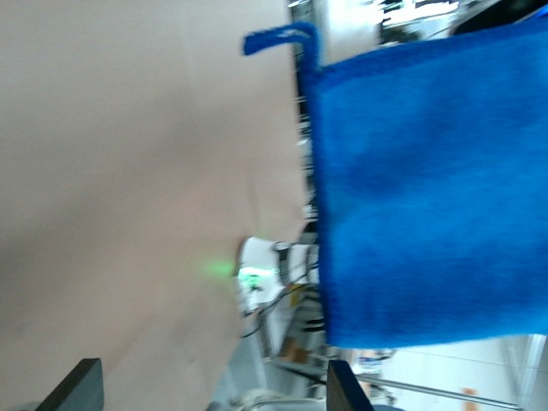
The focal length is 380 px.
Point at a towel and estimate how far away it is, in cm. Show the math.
Location: (430, 129)
Endpoints: (397, 46), (403, 345)
Apparent span = sqrt((403 - 397)^2 + (345 - 46)^2) = 299 px
Actual span: about 16.2 cm
Depth = focal length * actual span / apparent span = 380 * 16.2 / 299 = 20.6 cm
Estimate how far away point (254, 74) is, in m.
1.152
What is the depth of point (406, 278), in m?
0.209
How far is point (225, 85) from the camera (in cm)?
98.4
